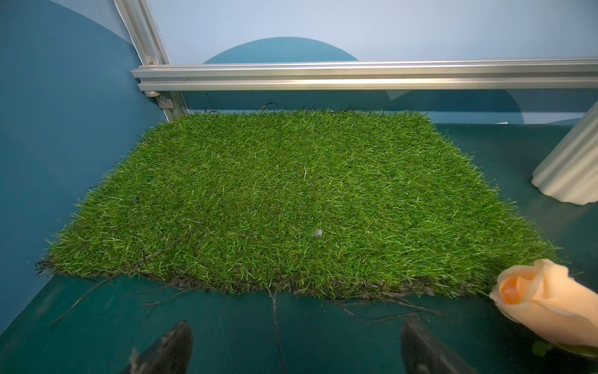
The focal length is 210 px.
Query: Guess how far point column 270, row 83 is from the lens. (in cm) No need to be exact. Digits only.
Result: 32
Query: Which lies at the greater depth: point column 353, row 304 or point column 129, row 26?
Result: point column 129, row 26
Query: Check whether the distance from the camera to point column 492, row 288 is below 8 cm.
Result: no
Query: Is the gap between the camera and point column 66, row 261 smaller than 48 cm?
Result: yes
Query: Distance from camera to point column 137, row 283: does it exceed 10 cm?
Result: yes
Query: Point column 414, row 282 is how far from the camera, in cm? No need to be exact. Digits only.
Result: 17
